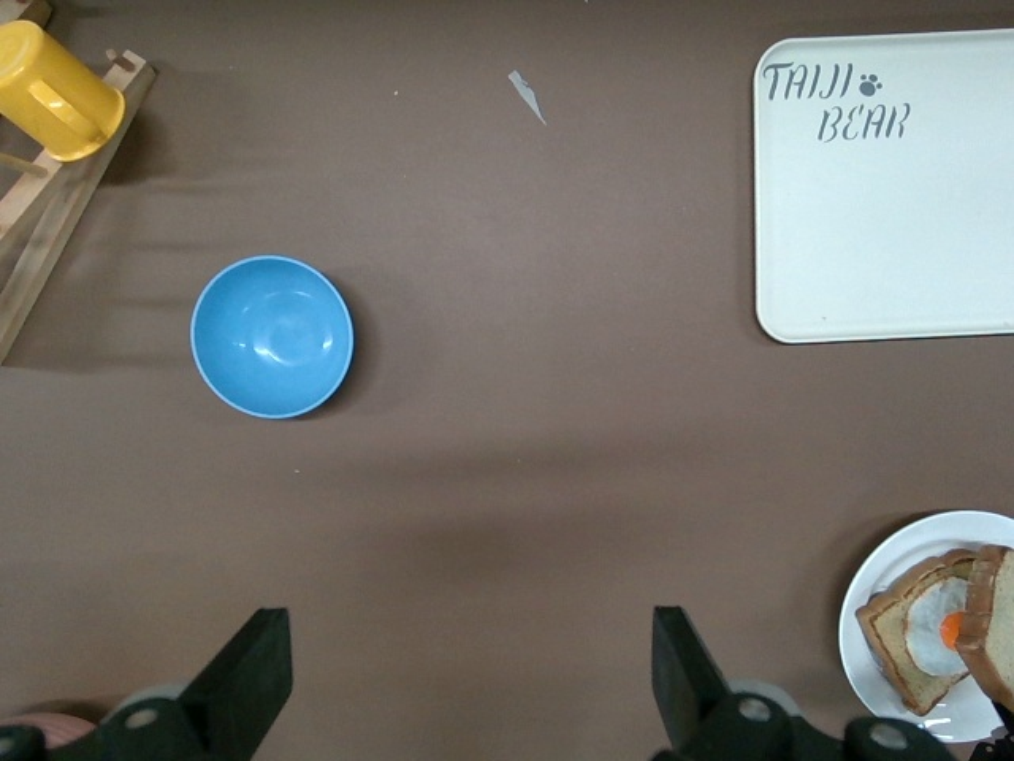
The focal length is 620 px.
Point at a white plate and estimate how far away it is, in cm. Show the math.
Pixel: (884, 154)
Edges: (884, 35), (884, 338)
Size in the image = 338 - 35 = 303 px
True size ≈ 26.6 cm
Depth = focal length * true size / size in the image = 620 * 26.6 / 303 = 54.4 cm
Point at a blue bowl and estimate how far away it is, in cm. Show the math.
Pixel: (273, 324)
Edges: (190, 336), (352, 336)
Size in the image = 352 - 190 = 162 px
True size ≈ 13.0 cm
Depth = focal length * true size / size in the image = 620 * 13.0 / 162 = 49.8 cm
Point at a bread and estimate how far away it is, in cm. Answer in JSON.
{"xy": [881, 617], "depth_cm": 54.7}
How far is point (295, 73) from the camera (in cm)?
53.6
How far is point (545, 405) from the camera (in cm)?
56.3
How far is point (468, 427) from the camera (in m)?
0.564
